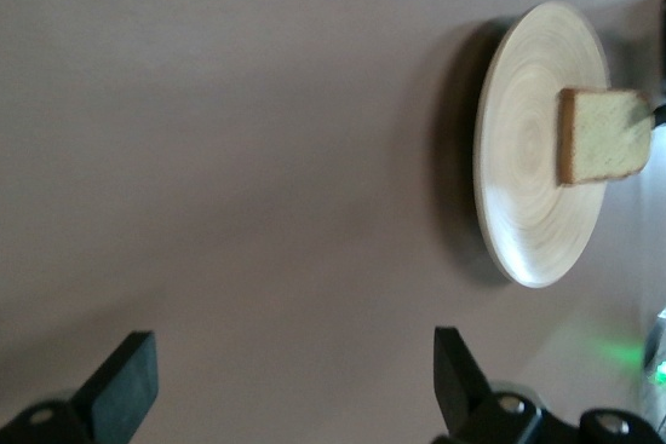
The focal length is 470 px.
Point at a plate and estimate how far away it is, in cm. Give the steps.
Position in the image: (537, 222)
Endpoints: (535, 287), (545, 4)
Size in pixels = sqrt((545 - 535)^2 + (287 - 4)^2) = 283 px
Real size: about 28.8 cm
Distance = focal length * real size / size in pixels = 470 * 28.8 / 283 = 47.8 cm
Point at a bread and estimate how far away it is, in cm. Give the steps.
Position in the image: (607, 125)
Endpoints: (605, 179), (607, 89)
Size in pixels = sqrt((607 - 605)^2 + (179 - 89)^2) = 90 px
Real size: about 10.6 cm
Distance = focal length * real size / size in pixels = 470 * 10.6 / 90 = 55.4 cm
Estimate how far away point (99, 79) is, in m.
0.248
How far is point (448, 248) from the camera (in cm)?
45.5
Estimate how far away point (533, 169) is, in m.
0.522
